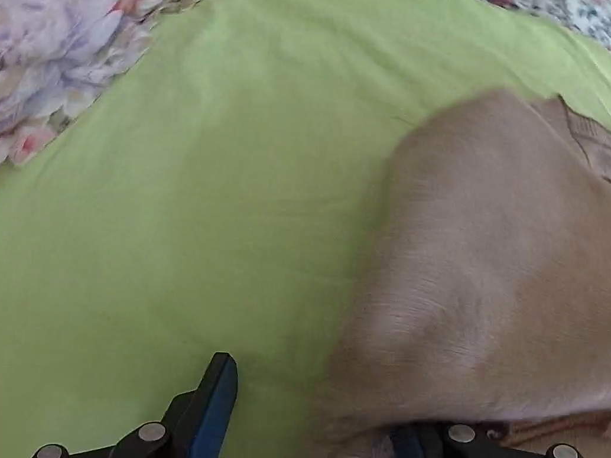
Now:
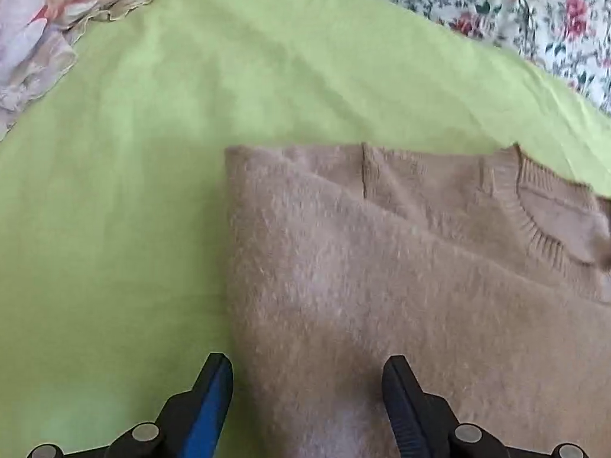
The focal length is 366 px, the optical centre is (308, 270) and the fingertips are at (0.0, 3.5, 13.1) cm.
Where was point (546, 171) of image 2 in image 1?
[590, 121]
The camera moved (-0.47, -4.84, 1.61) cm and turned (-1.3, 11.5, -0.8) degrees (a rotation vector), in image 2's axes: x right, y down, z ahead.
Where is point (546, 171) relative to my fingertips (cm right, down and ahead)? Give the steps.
In image 1: (590, 121)
Lens distortion: too large to triangulate
Depth ≈ 23.3 cm
Right of the camera ≈ 18.5 cm
Down from the camera ≈ -7.7 cm
Offset = (right, down, depth) − fingertips = (18.5, -7.7, 23.3) − (0.0, 3.5, 13.1) = (18.5, -11.2, 10.2) cm
Would closing now pinch that exact spot? no
